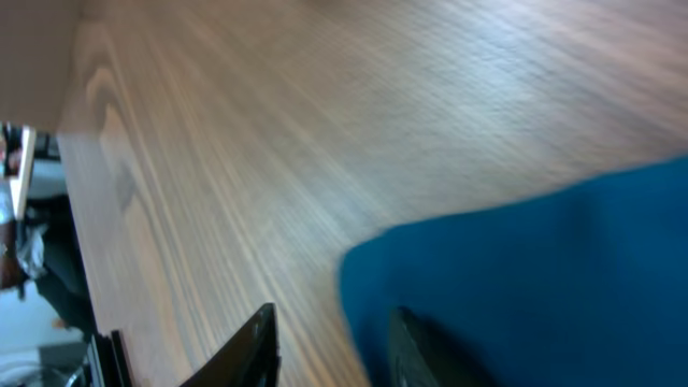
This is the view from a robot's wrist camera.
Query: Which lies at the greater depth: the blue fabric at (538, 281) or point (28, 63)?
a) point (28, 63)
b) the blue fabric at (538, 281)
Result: a)
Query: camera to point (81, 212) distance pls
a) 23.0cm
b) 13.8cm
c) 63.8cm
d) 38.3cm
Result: d)
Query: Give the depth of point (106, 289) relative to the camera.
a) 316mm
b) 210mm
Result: a)
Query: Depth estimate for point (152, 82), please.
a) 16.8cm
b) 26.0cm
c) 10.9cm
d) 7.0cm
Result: b)
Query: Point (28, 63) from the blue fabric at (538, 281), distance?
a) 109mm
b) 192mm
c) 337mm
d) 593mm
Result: d)
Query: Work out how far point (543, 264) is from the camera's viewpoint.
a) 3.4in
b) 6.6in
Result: a)
